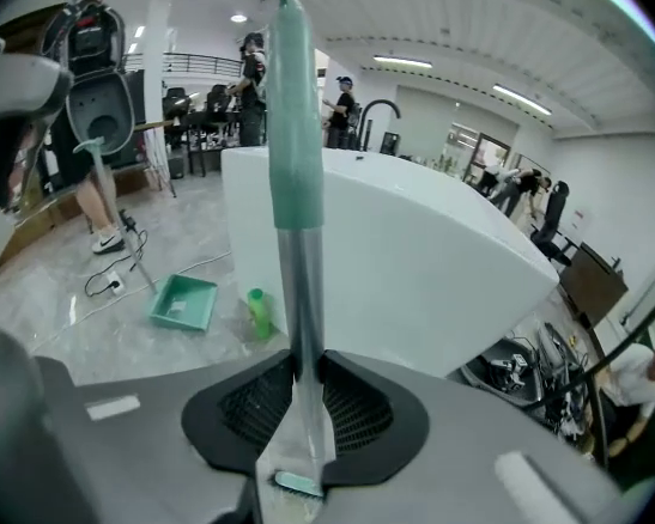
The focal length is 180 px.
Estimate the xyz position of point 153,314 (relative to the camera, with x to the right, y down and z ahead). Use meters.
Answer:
(-0.623, 0.186, 0.467)

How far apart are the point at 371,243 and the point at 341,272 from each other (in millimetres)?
81

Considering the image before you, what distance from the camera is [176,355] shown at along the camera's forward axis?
0.437 metres

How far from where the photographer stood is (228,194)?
0.419 metres

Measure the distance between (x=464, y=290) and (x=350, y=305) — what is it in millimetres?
197

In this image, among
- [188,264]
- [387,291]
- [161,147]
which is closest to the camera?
[387,291]

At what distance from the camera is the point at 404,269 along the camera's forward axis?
0.831 feet

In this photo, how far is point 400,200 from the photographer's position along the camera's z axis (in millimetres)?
212

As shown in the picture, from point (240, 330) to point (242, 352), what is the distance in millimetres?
85

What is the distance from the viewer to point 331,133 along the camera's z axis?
106.93 inches

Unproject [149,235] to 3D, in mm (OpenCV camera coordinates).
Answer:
(-1243, -202, 916)

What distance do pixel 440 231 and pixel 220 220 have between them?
1.340m

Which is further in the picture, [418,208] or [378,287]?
[378,287]

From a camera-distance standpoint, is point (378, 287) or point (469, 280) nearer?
point (469, 280)

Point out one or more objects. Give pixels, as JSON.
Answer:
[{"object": "broom", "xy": [295, 194]}]

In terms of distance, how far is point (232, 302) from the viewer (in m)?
0.661

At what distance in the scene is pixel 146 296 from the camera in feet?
1.879

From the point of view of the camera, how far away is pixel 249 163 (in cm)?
32.0
